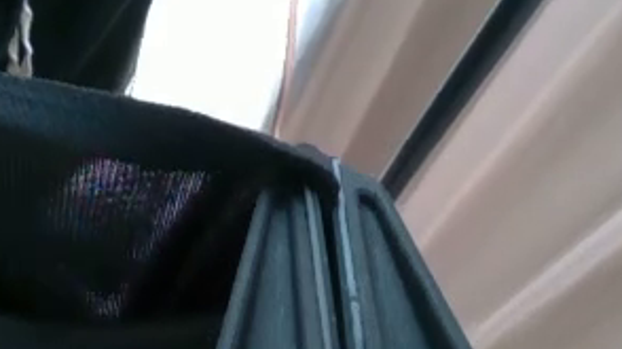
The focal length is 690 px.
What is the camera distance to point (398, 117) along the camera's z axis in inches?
28.45

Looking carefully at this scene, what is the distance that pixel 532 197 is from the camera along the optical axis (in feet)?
2.495

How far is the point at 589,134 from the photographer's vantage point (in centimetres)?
69.1

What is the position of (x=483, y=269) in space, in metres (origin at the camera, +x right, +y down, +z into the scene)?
(0.209, 0.117, 0.838)

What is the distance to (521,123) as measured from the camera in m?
0.733

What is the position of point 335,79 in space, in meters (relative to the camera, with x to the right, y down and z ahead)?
(0.024, -0.094, 0.694)

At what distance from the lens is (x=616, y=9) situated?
24.80 inches

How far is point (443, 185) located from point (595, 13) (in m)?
0.261

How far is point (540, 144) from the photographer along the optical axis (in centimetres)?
73.2

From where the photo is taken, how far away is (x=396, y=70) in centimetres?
70.2

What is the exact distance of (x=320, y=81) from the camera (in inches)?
26.83

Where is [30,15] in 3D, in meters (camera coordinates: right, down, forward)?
(-0.188, -0.107, 0.455)

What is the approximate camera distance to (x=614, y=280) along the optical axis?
835mm
